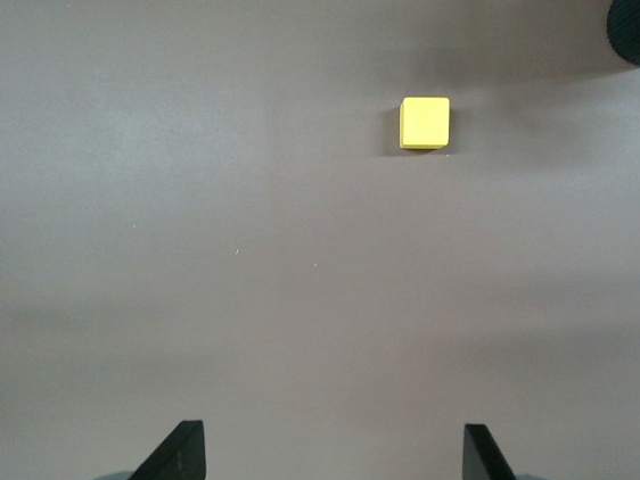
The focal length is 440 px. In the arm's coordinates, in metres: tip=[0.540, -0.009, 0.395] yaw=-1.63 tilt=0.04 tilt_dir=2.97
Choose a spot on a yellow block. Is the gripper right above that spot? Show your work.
Yellow block: pixel (424, 114)
Spot straight below the gripper: (357, 272)
Error right in the image: about 0.075 m
Error up in the image: about 0.180 m
Image right, in the arm's axes = (cos(yaw), sin(yaw)) = (cos(-1.63), sin(-1.63)) = (-0.059, -0.998)
Image up, in the arm's axes = (-sin(yaw), cos(yaw)) = (0.998, -0.059)
Move = error right * image right + error up * image up = 0.075 * (-0.059, -0.998) + 0.180 * (0.998, -0.059) = (0.175, -0.085) m
Goal = tip + move = (0.540, -0.009) + (0.175, -0.085) = (0.715, -0.094) m
Length of the move = sqrt(0.175^2 + (-0.085)^2) = 0.195 m
Lined up (within 0.02 m)? 0.195 >= 0.02, so no
